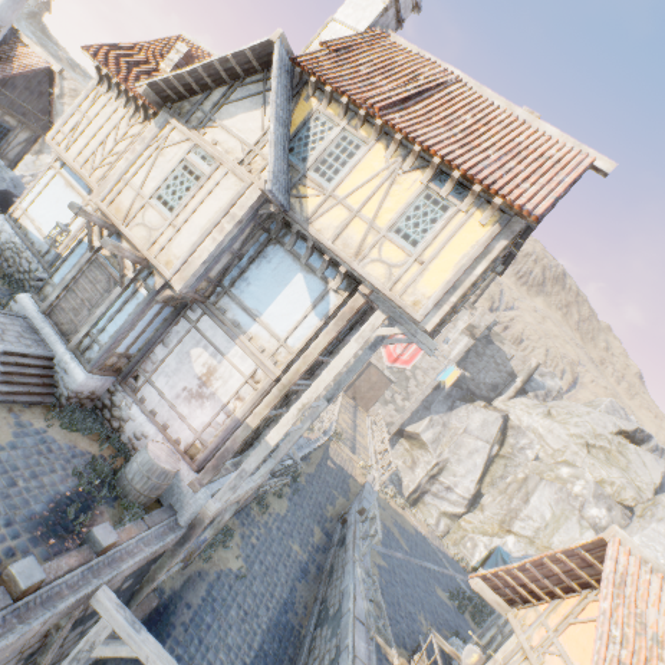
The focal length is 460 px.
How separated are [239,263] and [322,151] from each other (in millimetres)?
3389

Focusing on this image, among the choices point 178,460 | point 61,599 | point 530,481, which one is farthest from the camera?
point 530,481

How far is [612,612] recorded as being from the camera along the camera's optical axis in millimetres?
8298

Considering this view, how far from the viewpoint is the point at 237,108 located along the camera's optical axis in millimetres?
10859

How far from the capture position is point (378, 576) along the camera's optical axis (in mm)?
16864

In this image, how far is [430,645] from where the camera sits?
15.6m

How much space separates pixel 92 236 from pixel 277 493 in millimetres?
13045

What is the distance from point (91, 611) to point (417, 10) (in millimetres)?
17343

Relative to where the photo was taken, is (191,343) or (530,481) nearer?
(191,343)

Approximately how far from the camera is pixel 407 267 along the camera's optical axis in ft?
32.3

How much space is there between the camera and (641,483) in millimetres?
40643

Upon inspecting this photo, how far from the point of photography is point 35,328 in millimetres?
10942

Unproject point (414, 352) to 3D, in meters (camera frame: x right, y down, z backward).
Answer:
(7.61, 1.64, -44.74)

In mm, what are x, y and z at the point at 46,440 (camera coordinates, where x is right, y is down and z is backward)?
(-6021, 2227, -9475)

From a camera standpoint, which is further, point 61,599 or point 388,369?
point 388,369

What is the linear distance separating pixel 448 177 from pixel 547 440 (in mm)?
39590

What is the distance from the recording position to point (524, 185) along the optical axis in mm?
9685

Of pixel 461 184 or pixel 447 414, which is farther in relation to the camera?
pixel 447 414

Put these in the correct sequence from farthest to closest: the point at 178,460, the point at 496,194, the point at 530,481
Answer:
the point at 530,481, the point at 178,460, the point at 496,194

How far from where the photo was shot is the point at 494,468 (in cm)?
4326

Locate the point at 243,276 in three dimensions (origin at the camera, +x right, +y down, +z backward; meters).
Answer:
(-2.24, -1.44, -11.21)

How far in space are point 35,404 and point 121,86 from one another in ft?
31.8

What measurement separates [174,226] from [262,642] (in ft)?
38.5
